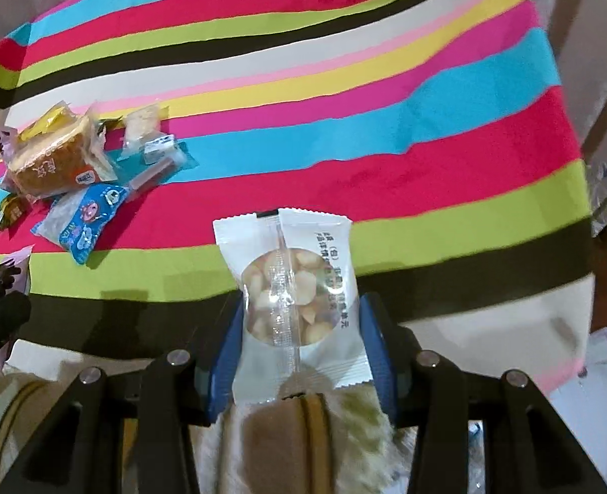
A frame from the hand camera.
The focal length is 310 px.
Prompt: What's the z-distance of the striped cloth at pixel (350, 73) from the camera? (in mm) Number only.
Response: 308

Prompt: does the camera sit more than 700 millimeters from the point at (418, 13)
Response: no

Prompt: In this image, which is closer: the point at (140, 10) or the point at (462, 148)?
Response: point at (462, 148)

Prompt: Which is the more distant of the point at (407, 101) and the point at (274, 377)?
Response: point at (407, 101)

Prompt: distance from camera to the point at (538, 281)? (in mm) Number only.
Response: 184

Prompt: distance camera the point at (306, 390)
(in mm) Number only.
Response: 111

